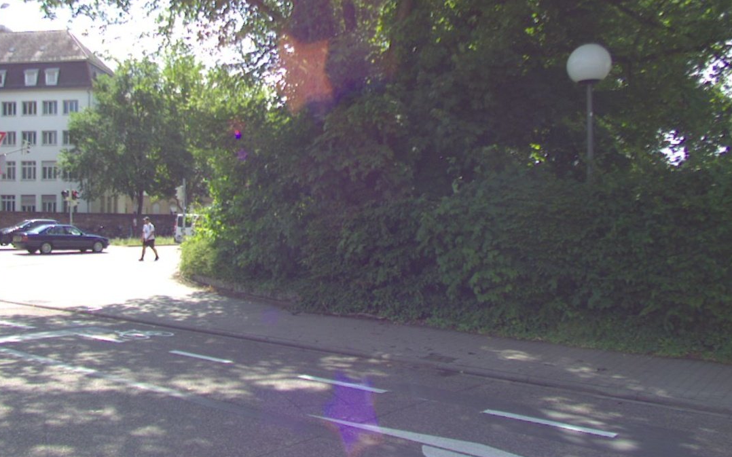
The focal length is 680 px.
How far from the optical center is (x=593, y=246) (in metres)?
9.24

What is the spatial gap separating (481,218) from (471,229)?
230mm

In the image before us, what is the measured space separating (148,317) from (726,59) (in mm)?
12493

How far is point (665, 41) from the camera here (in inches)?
522

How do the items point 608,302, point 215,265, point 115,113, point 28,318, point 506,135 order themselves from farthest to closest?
1. point 115,113
2. point 215,265
3. point 506,135
4. point 28,318
5. point 608,302

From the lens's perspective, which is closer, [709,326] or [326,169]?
[709,326]

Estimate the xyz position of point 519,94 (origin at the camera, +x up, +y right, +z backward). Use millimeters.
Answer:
(2179, 2484, -11840)

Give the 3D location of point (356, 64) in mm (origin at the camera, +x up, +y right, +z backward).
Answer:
(2747, -175, -11770)

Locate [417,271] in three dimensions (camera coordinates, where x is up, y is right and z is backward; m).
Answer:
(-0.66, 0.78, -11.15)

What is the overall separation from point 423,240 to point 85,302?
6.69 meters

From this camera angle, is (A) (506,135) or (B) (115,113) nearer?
(A) (506,135)

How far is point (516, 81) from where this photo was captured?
39.5 ft

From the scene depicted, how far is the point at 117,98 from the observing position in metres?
59.7

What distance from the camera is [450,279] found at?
1029cm

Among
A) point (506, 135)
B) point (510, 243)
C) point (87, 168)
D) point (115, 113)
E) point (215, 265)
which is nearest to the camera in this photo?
point (510, 243)

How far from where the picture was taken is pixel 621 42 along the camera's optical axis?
1609 centimetres

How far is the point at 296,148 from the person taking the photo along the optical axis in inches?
462

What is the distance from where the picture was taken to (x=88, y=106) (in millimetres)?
66015

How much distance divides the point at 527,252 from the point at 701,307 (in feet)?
6.95

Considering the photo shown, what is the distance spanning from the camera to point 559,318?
9.58m

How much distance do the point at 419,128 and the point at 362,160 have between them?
1146 mm

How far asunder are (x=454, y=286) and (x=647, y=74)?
627 cm

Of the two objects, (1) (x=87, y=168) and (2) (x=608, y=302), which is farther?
(1) (x=87, y=168)
